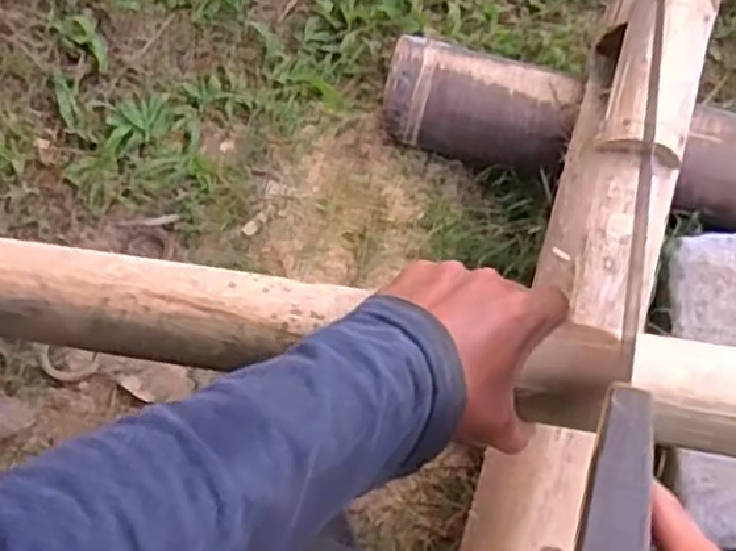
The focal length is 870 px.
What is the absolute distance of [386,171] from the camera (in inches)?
32.58

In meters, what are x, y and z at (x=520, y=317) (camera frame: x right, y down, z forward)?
(0.083, 0.023, 0.480)

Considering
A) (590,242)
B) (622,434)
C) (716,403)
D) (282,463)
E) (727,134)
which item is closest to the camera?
(622,434)

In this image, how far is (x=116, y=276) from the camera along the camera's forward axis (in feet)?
1.739

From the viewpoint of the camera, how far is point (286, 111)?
0.872m

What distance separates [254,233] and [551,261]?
28.1 cm

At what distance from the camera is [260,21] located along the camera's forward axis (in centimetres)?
92.3

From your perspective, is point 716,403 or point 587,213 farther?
point 587,213

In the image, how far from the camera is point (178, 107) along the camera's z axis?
877 millimetres

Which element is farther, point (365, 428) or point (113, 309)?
point (113, 309)

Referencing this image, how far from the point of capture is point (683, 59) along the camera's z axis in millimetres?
699

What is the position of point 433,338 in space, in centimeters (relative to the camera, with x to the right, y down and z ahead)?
(3.4, 3.3, 45.3)

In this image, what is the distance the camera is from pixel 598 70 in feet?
2.499

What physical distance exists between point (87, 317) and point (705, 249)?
50.2cm

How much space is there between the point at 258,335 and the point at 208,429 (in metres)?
0.147

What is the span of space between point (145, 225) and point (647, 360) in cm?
50.4

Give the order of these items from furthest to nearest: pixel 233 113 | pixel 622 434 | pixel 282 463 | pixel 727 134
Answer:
pixel 233 113
pixel 727 134
pixel 282 463
pixel 622 434

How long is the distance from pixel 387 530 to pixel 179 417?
1.132 feet

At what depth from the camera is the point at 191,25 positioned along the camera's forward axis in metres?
0.928

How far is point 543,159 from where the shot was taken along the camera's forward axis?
2.554 ft

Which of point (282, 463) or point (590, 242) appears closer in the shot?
point (282, 463)

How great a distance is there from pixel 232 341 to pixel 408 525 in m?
0.252

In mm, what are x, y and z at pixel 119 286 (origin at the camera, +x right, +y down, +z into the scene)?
(-151, 6, 526)
